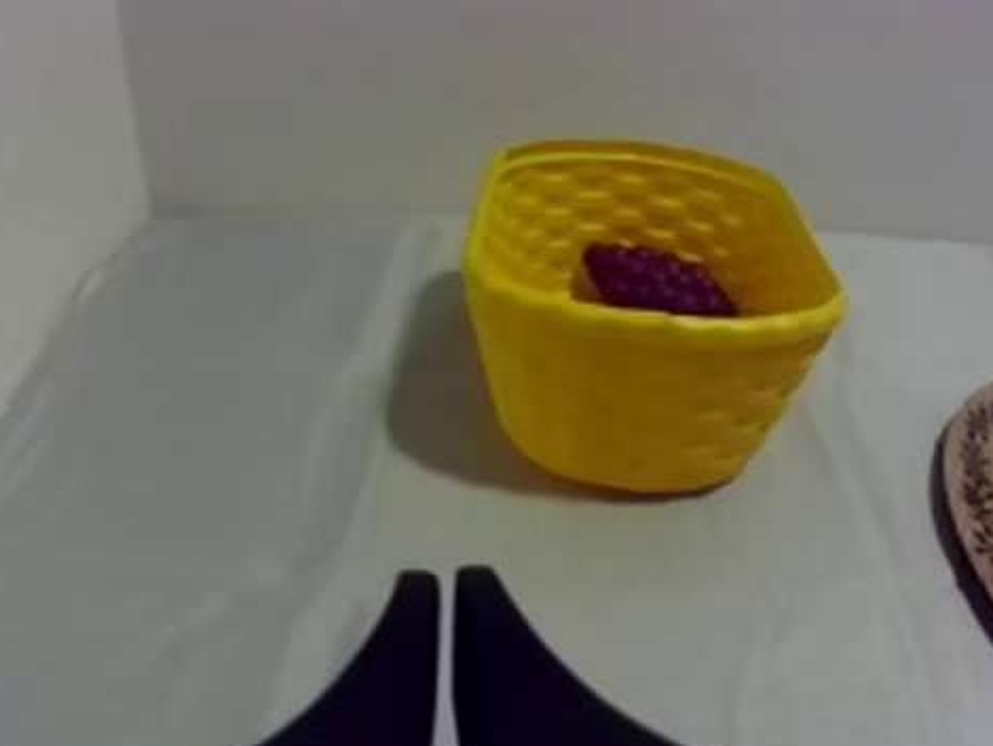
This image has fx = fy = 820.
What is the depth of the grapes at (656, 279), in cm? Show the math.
Actual span ≈ 9.6 cm
Opposite edges: (579, 269), (724, 288)
Apparent span = √((724 - 579)² + (288 - 269)²) = 146 px
Distance from the camera = focal length × actual span / apparent span = 820 × 9.6 / 146 = 53.9 cm
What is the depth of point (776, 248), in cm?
44.7
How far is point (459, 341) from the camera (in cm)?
51.9
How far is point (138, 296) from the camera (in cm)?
60.4
